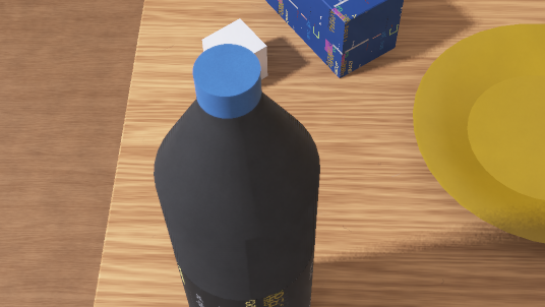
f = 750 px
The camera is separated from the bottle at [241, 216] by 366 millimetres.
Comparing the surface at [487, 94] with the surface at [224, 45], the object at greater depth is the surface at [487, 94].
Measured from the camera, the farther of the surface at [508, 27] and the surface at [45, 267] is the surface at [45, 267].
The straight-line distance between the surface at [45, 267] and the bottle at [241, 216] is 1131 millimetres.
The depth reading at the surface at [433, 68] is 706 millimetres.
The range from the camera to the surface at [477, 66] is 717 millimetres.
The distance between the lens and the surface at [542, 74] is 719 millimetres.
